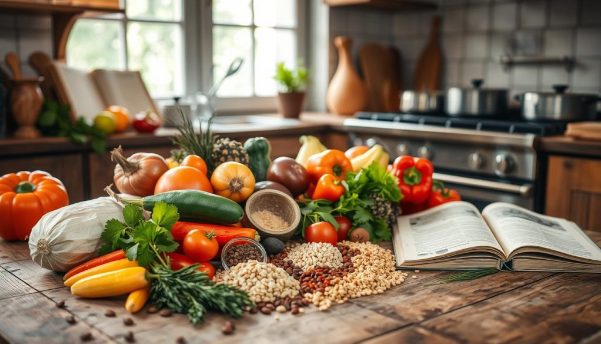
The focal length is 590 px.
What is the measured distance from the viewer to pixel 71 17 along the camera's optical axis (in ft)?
9.05

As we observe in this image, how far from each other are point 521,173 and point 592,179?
295 millimetres

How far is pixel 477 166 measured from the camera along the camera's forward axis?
106 inches

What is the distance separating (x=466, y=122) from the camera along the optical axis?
2838 millimetres

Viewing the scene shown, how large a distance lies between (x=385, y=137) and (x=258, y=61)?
113cm

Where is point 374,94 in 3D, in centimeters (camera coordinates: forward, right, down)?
(385, 49, -51)

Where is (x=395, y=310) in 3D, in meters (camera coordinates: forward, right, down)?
(0.97, 0.16, 0.23)

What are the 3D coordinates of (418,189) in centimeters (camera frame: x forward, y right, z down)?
(158, 32, 5)

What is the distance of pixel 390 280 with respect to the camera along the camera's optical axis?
111 cm

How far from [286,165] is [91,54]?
6.92 ft

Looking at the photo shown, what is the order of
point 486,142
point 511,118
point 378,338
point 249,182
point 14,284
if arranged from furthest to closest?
point 511,118 > point 486,142 > point 249,182 > point 14,284 > point 378,338

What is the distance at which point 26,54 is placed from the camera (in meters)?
2.84

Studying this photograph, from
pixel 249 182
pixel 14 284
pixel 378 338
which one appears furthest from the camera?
pixel 249 182

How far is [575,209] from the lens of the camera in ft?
7.96

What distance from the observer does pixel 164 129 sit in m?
3.01

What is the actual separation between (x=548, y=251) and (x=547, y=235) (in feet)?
0.47

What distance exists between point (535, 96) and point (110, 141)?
6.43ft

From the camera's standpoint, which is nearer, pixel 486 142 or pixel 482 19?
pixel 486 142

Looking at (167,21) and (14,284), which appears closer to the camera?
(14,284)

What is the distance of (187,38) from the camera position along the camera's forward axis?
11.4 ft

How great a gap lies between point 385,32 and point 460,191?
5.56 feet

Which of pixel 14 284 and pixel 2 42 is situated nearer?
pixel 14 284

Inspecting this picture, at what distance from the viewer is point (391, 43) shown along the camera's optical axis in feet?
13.6
